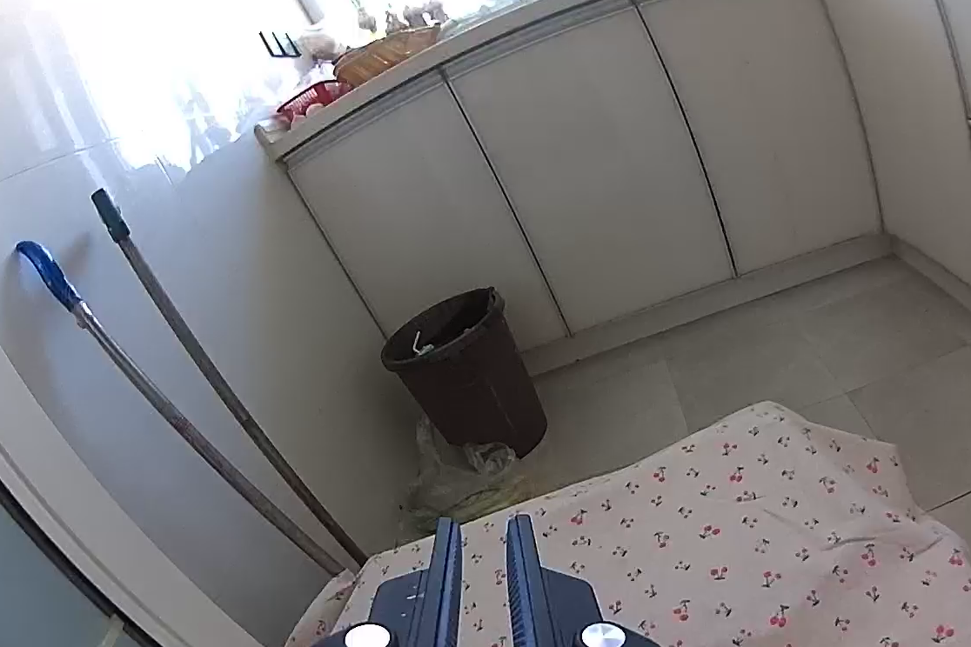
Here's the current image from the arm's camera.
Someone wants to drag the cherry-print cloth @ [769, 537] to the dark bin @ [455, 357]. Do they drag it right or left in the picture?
left
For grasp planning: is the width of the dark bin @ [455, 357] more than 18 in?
nope
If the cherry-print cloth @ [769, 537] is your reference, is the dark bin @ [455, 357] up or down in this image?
up
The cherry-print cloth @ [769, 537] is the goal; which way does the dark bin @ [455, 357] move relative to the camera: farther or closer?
closer
